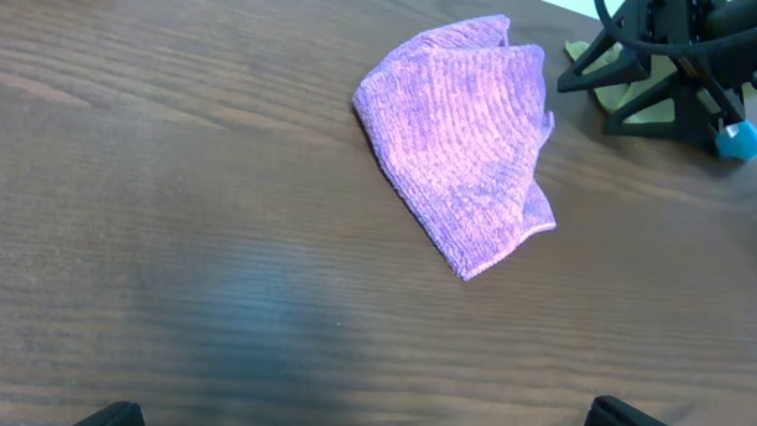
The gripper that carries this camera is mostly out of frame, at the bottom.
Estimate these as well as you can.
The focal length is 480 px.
Operator: fingertips—the purple cloth at (x=448, y=100) distance? Give it in centimetres.
Robot: 27.8 centimeters
